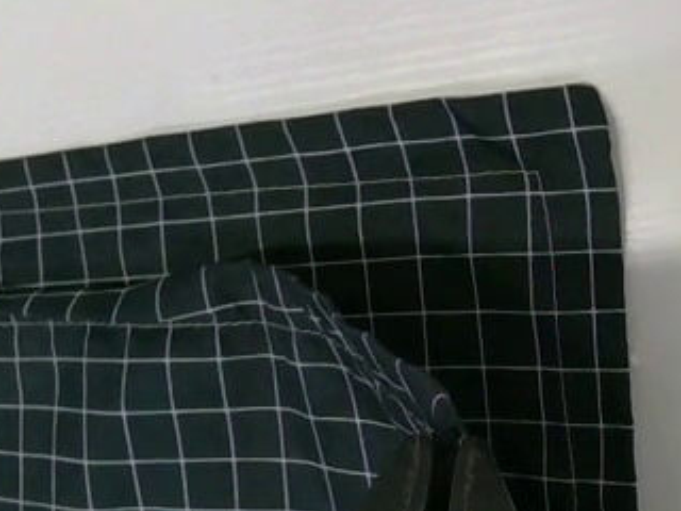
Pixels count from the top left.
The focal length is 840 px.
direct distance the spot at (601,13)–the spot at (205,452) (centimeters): 18
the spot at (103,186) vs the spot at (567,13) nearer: spot at (567,13)
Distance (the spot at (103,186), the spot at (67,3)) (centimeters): 6
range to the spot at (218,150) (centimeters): 27
